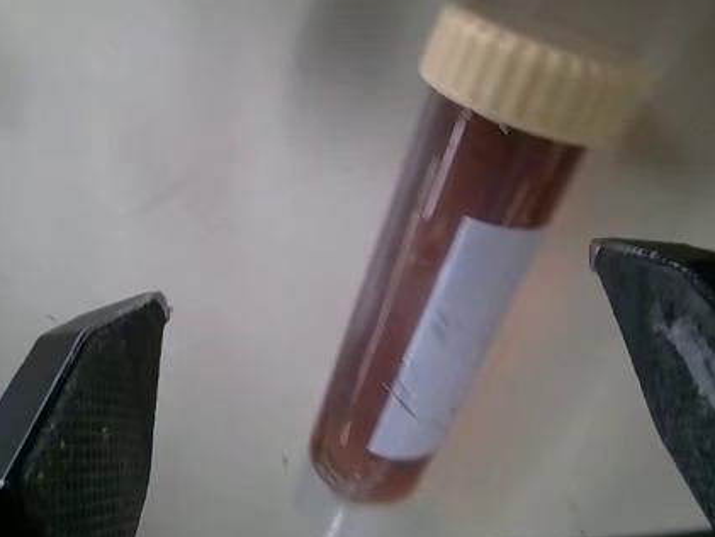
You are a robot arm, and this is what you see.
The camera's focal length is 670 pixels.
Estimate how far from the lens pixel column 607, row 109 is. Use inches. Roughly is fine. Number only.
4
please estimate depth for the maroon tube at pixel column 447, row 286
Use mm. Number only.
115
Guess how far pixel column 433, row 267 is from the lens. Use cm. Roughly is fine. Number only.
12
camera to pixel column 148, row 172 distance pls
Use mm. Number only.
181
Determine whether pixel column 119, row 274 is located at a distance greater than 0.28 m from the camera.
No
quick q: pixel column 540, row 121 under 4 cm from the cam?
No
